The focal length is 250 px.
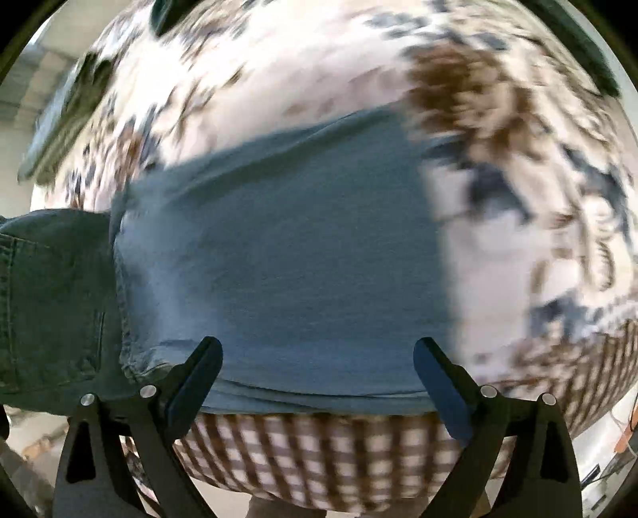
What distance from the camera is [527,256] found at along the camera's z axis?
5.25 inches

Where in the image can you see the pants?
(279, 247)

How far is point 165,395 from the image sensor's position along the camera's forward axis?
0.06m

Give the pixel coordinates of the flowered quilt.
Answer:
[538, 199]

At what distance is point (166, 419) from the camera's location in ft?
0.18
